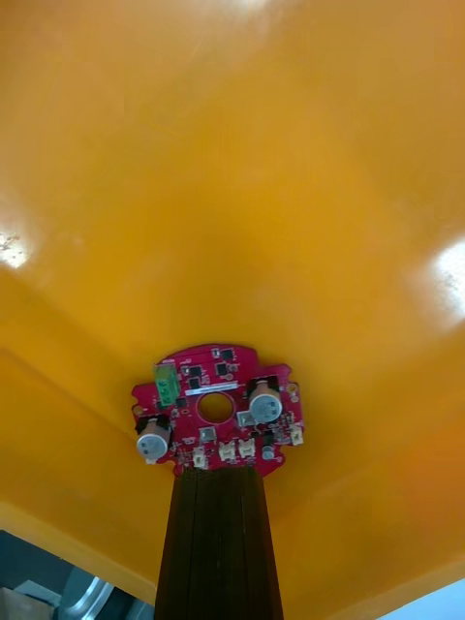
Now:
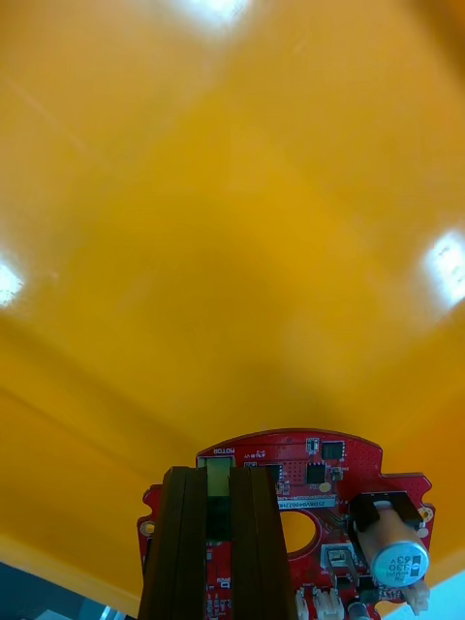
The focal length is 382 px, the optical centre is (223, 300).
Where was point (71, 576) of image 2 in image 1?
[75, 551]
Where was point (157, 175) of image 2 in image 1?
[197, 142]
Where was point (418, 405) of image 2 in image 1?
[436, 405]
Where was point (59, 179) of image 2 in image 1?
[93, 137]
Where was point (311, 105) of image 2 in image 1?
[369, 78]
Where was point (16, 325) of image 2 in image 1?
[34, 289]
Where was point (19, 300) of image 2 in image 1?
[38, 264]
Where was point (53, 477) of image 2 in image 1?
[61, 449]
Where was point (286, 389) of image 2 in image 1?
[305, 378]
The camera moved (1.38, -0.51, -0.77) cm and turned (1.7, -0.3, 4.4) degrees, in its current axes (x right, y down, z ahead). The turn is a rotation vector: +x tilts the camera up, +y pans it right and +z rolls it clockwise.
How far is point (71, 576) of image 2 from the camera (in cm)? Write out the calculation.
Match in image 1: (75, 551)
Lens distortion: too large to triangulate
Depth by eye ~ 17.6 cm
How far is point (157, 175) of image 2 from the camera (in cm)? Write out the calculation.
Match in image 1: (197, 142)
Lens distortion: small
Corrected for the turn = (197, 142) rotated by (-1.7, 0.3, -4.4) degrees = (188, 158)
Parallax in x = 188 - 157 = 31 px
Pixels from centre = 188 - 223 = -35 px
Depth = (focal length * move right - pixels from centre * move ahead) / parallax = (382 * 1.38 - (-35) * (-0.77)) / 31 = (527.16 - 26.95) / 31 = 500.21 / 31 = 16.1 cm
